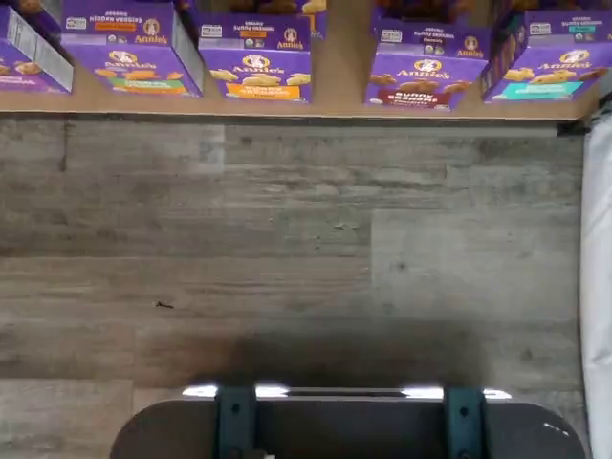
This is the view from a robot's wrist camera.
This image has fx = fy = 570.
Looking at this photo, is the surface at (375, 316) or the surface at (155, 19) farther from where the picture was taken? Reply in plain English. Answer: The surface at (375, 316) is farther.
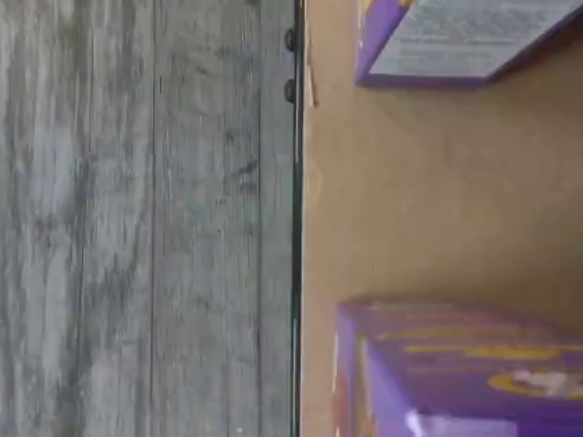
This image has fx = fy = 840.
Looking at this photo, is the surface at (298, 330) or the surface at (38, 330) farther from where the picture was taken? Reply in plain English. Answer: The surface at (38, 330) is farther.
